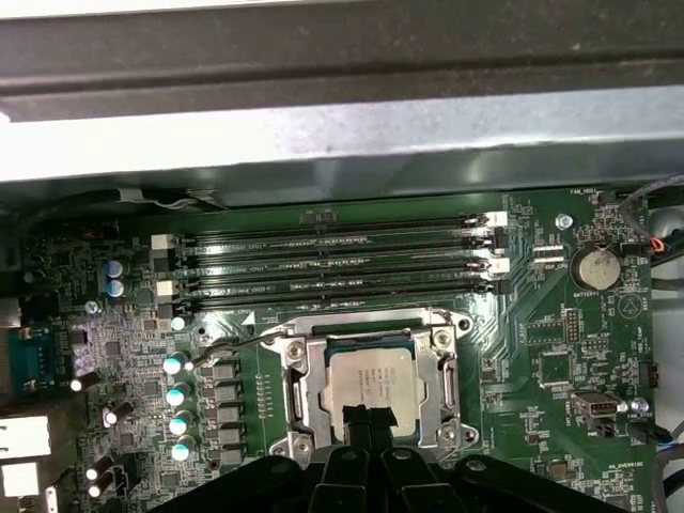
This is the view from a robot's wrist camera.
depth to the case wall at (322, 129): 52 mm
3D distance between the case wall at (322, 129) and the cpu cover at (441, 376): 172 mm
the coin battery at (593, 268) distance from viewpoint: 201 mm
the spot at (335, 378)–the coin battery at (593, 268) distance: 134 mm
range to the cpu cover at (441, 376): 201 mm
